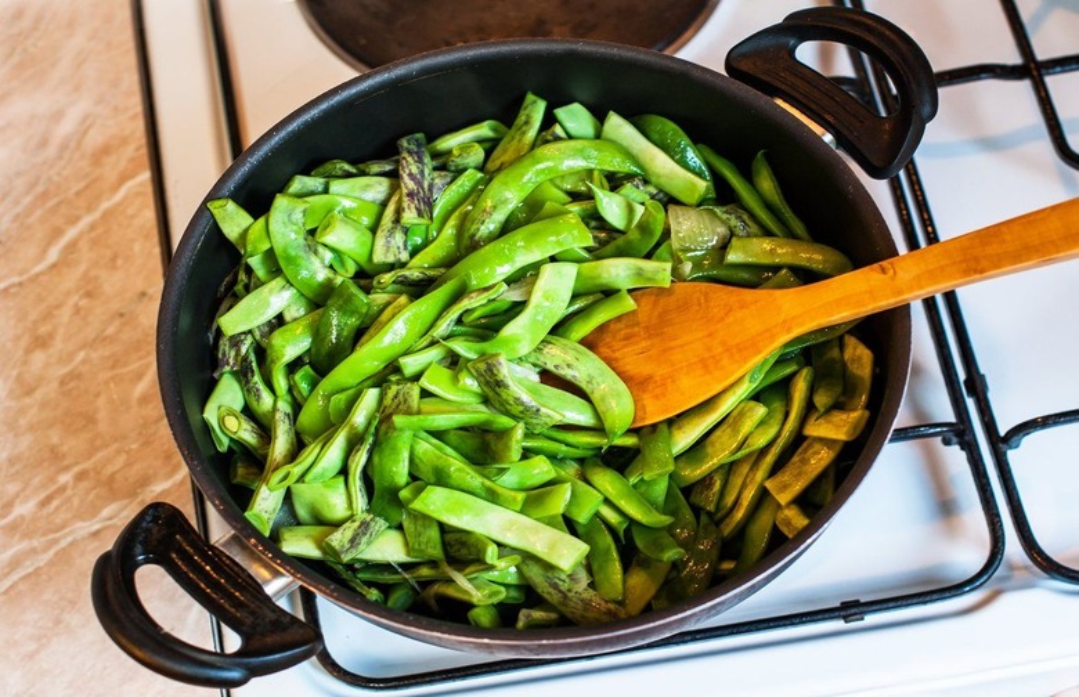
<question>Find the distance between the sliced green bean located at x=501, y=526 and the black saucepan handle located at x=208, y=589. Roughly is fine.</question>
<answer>4 inches</answer>
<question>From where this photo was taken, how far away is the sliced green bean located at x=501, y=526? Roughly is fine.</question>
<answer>23 inches</answer>
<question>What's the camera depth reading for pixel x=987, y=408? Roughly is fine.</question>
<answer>24 inches</answer>
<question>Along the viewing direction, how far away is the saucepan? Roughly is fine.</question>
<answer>26 inches</answer>
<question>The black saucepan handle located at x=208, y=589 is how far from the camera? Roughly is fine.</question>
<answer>21 inches</answer>
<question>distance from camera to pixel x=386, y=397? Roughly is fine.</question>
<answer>23 inches</answer>
